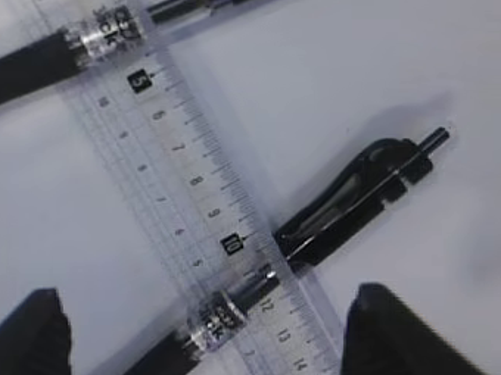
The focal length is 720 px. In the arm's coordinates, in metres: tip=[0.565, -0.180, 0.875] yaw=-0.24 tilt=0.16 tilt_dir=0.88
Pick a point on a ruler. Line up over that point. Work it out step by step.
Ruler: at (164, 146)
Spot straight below the gripper: (179, 178)
Gap right in the picture ≈ -0.003 m
Gap up in the picture ≈ 0.009 m
Picture right, in the arm's axes = (cos(yaw), sin(yaw)) = (cos(-0.24), sin(-0.24)) = (0.971, -0.238)
Picture up, in the arm's axes = (-sin(yaw), cos(yaw)) = (0.238, 0.971)
Move = gap right * picture right + gap up * picture up = -0.003 * (0.971, -0.238) + 0.009 * (0.238, 0.971) = (-0.001, 0.009) m
Target = tip + move = (0.565, -0.180) + (-0.001, 0.009) = (0.564, -0.171) m
Length of the move = sqrt((-0.001)^2 + 0.009^2) = 0.009 m
Lined up already (within 0.02 m)? 0.009 < 0.02, so yes
